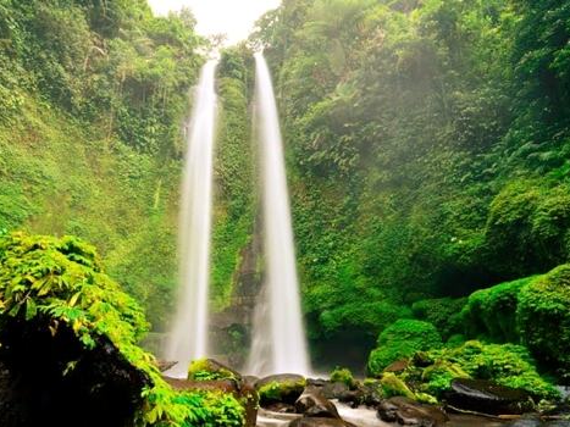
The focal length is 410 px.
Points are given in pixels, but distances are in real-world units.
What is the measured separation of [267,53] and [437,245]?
1858 cm

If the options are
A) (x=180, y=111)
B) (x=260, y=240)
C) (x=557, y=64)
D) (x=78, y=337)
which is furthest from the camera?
(x=180, y=111)

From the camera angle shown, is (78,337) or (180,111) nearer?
(78,337)

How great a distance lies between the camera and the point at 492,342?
30.9ft

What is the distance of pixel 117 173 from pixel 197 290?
6073 mm

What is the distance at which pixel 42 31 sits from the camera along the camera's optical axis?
1568cm

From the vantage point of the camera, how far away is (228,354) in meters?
14.6

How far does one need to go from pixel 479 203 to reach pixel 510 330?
470cm

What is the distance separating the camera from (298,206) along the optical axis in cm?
1797

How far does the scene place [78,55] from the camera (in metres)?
16.9

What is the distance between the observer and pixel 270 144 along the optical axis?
21.3m

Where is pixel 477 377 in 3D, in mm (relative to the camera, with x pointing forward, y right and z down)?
(7958, 3511, 3021)

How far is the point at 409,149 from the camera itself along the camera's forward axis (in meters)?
15.7

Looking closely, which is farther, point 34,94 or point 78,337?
point 34,94

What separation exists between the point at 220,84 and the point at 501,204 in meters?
17.4

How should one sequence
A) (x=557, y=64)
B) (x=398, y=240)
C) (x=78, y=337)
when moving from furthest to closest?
1. (x=398, y=240)
2. (x=557, y=64)
3. (x=78, y=337)

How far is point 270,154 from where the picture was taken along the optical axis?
68.5ft

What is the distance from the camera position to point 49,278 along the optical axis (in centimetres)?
227

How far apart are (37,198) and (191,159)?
27.8ft

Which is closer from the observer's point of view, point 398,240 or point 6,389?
point 6,389

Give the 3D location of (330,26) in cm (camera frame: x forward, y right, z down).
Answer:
(2072, 218, -932)

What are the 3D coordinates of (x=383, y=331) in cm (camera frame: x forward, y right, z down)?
(1189, 274, 332)

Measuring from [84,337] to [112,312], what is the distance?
0.39 metres
